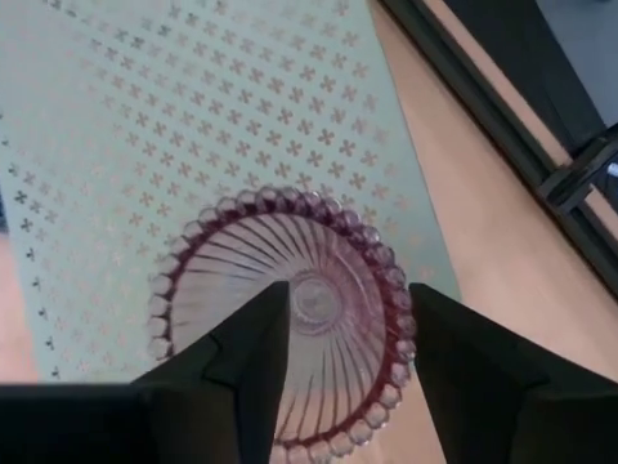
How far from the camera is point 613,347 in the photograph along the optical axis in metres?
0.285

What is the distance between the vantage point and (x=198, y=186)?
0.203m

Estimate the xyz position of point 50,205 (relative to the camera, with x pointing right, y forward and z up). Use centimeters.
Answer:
(-13.6, 22.0, 1.4)

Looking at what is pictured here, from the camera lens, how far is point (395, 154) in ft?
0.604

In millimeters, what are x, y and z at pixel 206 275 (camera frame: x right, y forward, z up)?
(-28, 114, -12)

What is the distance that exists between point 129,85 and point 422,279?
174 mm

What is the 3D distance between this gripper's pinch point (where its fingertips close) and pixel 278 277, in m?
0.021

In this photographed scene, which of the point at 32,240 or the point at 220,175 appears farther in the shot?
the point at 32,240

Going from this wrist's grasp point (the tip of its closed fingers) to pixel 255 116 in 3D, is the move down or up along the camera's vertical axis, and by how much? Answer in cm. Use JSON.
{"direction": "up", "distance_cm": 7.3}

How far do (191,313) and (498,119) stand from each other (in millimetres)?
266

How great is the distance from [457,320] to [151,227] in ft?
0.546

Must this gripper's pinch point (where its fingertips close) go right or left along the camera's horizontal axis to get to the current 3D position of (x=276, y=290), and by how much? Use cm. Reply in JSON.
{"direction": "left", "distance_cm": 1.9}

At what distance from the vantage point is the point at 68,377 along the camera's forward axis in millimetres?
212

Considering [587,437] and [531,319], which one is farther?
[531,319]

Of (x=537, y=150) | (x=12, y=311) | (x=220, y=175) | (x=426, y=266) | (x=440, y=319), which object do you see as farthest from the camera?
(x=12, y=311)

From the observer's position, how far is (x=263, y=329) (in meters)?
0.078

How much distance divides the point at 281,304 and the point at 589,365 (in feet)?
0.956

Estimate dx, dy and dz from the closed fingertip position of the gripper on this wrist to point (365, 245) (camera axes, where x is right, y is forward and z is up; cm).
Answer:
(0.3, 0.0, 1.4)

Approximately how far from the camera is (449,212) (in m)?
0.310

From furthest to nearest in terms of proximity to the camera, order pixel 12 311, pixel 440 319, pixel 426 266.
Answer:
pixel 12 311 → pixel 426 266 → pixel 440 319

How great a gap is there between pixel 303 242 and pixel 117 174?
142 mm

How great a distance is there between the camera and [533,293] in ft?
0.974

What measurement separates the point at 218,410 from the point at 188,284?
0.064 m

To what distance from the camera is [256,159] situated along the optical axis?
198 millimetres

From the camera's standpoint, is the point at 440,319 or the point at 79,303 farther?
the point at 79,303

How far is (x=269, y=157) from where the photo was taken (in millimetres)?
197

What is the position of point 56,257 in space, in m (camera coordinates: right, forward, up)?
(-0.132, 0.218, -0.013)
